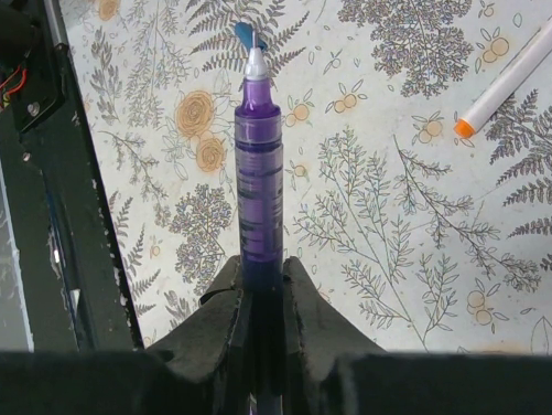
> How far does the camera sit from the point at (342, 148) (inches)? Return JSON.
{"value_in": 12.7}
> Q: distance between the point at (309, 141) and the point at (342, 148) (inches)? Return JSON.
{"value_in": 1.0}
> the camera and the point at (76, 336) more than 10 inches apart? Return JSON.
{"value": true}
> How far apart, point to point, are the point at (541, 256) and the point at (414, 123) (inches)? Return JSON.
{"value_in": 4.2}
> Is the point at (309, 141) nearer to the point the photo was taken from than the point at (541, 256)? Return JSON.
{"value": false}
